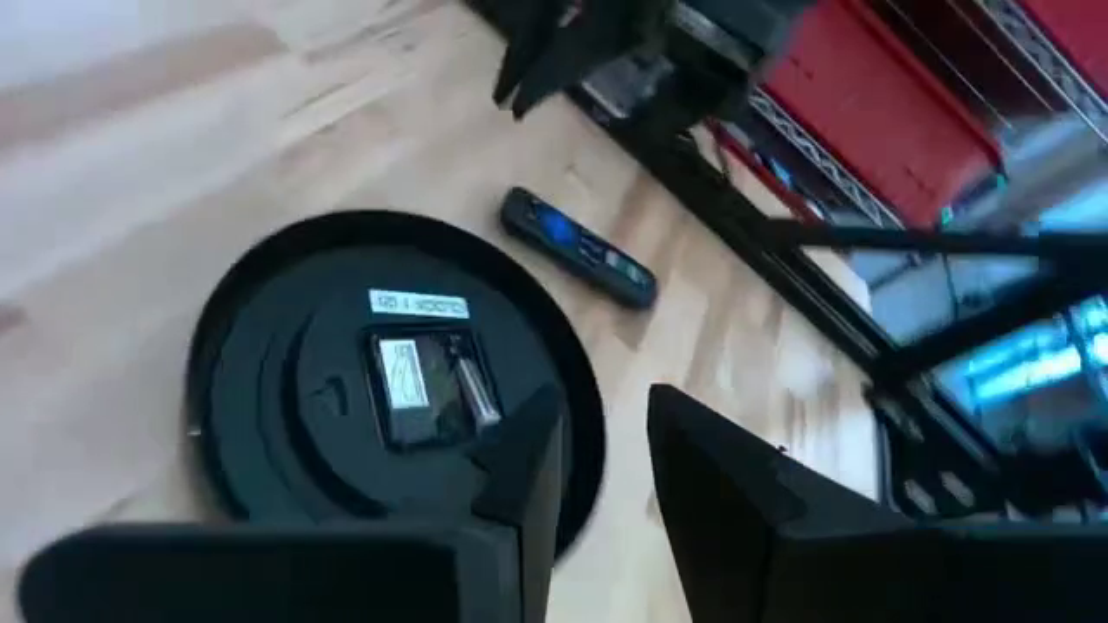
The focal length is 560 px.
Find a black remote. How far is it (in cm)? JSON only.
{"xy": [532, 218], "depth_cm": 41.0}
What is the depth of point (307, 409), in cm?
24.0
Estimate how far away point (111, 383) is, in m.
0.230
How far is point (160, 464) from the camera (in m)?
0.226
